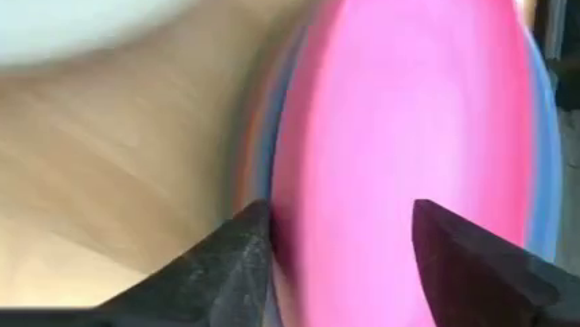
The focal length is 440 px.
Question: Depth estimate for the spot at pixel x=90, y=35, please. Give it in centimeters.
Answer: 13.8 centimeters.

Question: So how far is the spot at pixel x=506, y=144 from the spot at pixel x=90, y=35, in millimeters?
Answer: 215 millimeters.

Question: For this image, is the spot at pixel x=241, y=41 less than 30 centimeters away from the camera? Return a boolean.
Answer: True

